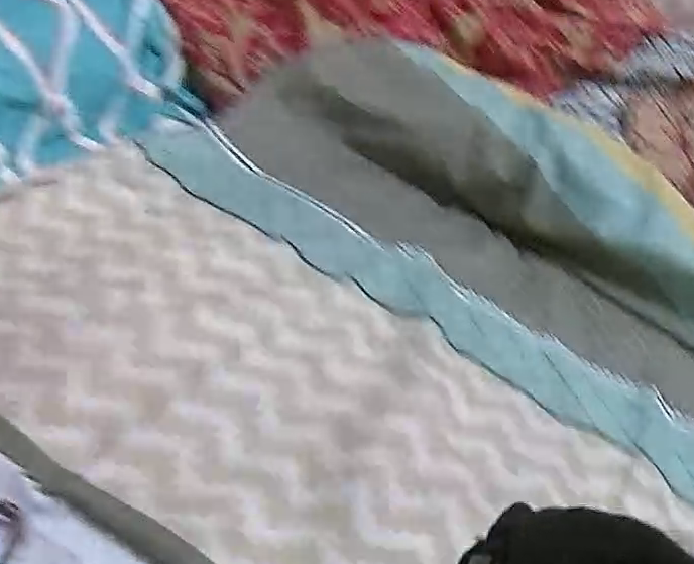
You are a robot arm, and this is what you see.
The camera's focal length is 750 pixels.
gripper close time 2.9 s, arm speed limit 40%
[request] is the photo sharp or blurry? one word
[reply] blurry
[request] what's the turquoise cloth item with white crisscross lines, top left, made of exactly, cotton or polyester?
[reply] can't tell from the photo
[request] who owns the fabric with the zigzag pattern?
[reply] Can't tell who owns it from a photo.
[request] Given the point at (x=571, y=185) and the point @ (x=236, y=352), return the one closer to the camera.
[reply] the point @ (x=236, y=352)
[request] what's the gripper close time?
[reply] 2.9 s
